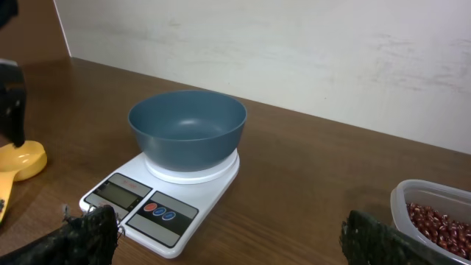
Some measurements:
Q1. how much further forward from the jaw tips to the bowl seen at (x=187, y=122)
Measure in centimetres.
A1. 32.0 cm ahead.

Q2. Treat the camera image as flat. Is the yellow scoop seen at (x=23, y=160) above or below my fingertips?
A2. The yellow scoop seen at (x=23, y=160) appears above the fingertips in the camera image.

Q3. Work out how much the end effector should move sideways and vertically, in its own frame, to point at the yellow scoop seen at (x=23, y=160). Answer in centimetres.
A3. Move the gripper 31.9 cm left and 11.7 cm down.

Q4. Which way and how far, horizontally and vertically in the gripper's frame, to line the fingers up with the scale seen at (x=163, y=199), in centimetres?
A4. To center the scale seen at (x=163, y=199) on the tool axis, the gripper moves 9.1 cm left and 13.4 cm down.

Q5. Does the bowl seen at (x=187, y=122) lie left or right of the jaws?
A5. Hmm, left.

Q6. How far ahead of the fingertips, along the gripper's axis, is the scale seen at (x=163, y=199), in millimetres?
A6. Around 168 mm to go.

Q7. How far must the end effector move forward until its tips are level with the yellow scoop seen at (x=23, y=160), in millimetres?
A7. I'd say 234 mm.

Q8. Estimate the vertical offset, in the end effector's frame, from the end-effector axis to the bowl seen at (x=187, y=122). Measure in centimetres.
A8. For the arm to point straight at the bowl seen at (x=187, y=122), its up/down shift in the gripper frame is 8.9 cm down.

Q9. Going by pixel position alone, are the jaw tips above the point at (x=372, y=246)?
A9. Yes.

